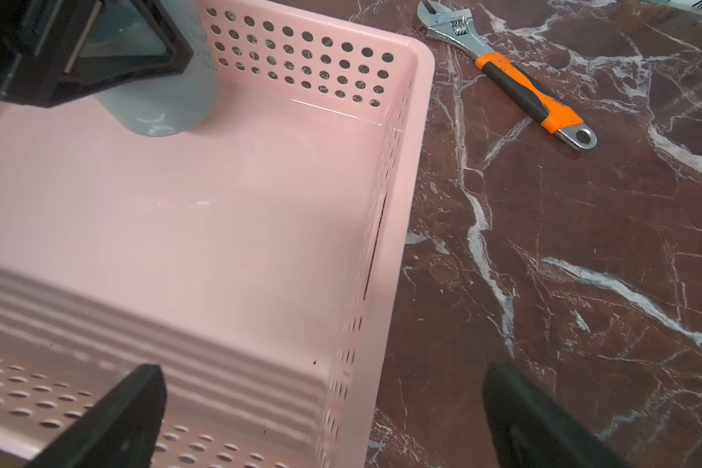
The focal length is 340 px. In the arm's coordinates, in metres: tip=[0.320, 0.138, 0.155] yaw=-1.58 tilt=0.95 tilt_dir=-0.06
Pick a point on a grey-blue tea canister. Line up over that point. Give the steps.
Grey-blue tea canister: at (161, 97)
Where the gripper would land: (309, 378)
Offset right in the picture ≈ -0.098 m
Offset up in the picture ≈ 0.143 m
Picture right, in the arm's axes = (cos(yaw), sin(yaw)) = (cos(-1.58), sin(-1.58)) = (-0.009, -1.000)
Picture up, in the arm's axes = (-sin(yaw), cos(yaw)) = (1.000, -0.009)
Move = offset right × picture right + offset up × picture up = -0.098 × (-0.009, -1.000) + 0.143 × (1.000, -0.009) = (0.144, 0.097) m
Goal = tip + move = (0.320, 0.138) + (0.144, 0.097) = (0.464, 0.235) m
Length of the move = √(0.144² + 0.097²) = 0.174 m
Lined up before moving (within 0.02 m)? 0.174 ≥ 0.02, so no
